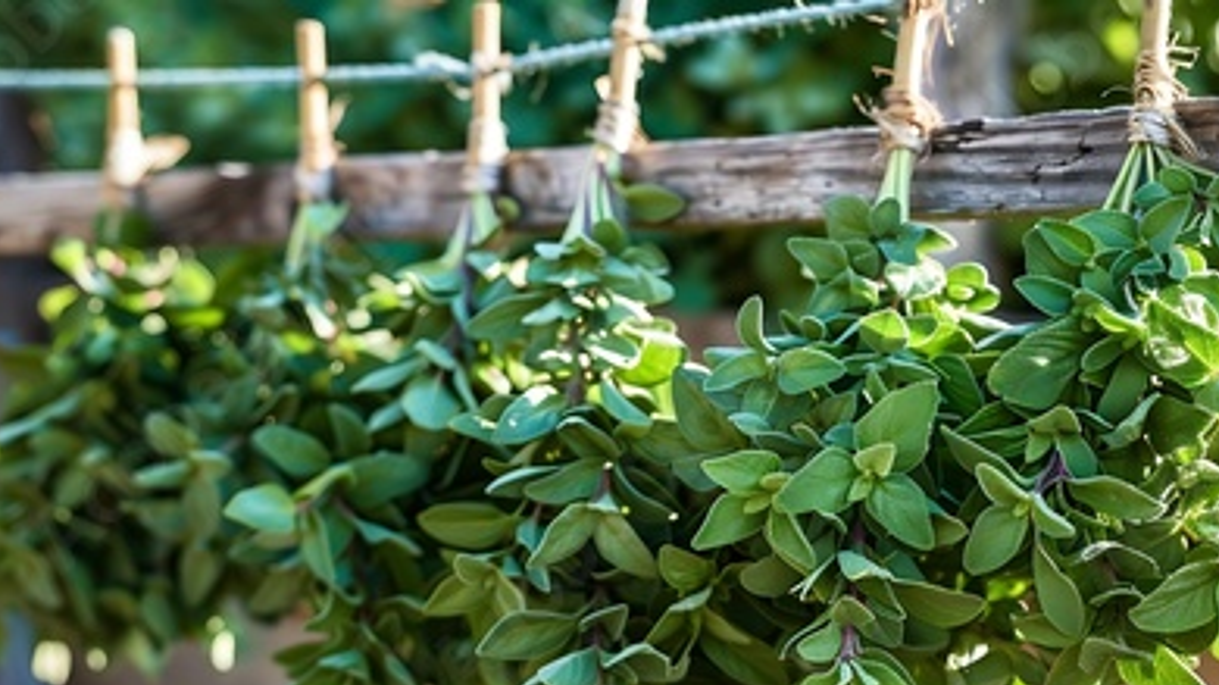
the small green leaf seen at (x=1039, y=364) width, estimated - 20 millimeters
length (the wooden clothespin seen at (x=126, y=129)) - 73 millimeters
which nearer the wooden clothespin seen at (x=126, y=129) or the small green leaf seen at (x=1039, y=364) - the small green leaf
